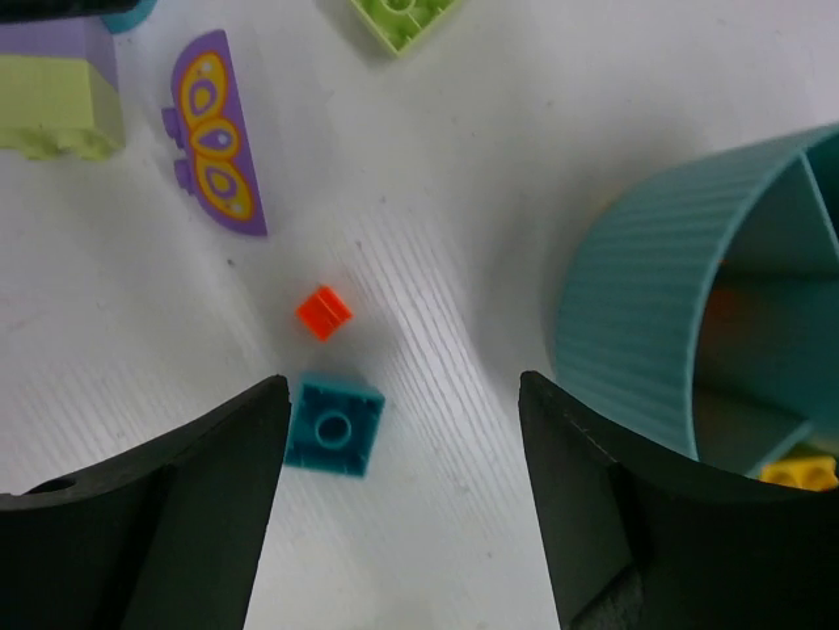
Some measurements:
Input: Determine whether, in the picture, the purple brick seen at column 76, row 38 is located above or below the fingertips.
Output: above
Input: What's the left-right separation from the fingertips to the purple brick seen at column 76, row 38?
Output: 93 millimeters left
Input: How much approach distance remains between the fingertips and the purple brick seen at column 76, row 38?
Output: 75 millimeters
